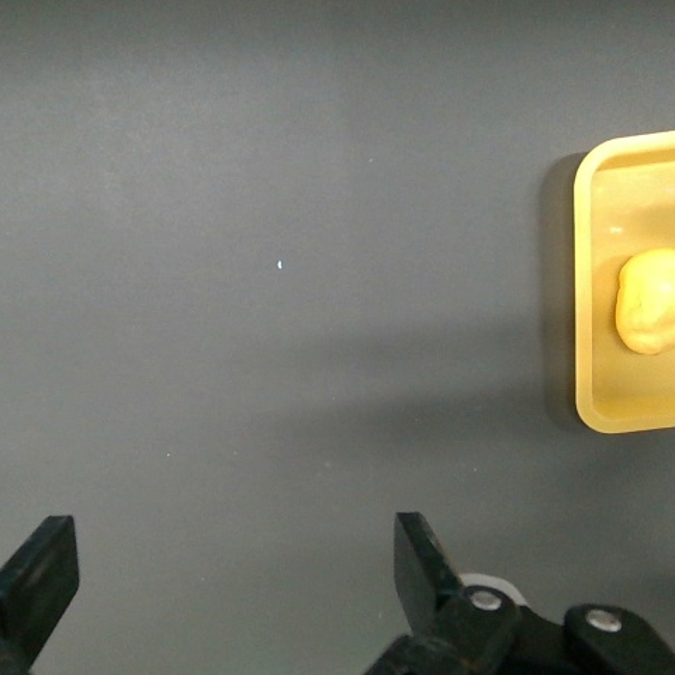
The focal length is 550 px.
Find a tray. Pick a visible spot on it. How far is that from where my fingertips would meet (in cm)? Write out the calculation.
Where the fingertips would meet: pixel (237, 549), depth ≈ 16.4 cm
Tray: pixel (588, 281), depth ≈ 48.0 cm
Forward = object depth − fingertip depth = 48.0 − 16.4 = 31.6 cm
Right of the fingertips ≈ 29.1 cm
Down from the fingertips ≈ -11.7 cm
Total distance = √(forward² + right² + down²) = √(31.6² + 29.1² + (-11.7)²) = 44.5 cm
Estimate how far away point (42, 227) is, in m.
0.501
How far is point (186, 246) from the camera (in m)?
0.504
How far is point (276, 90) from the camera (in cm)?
47.4
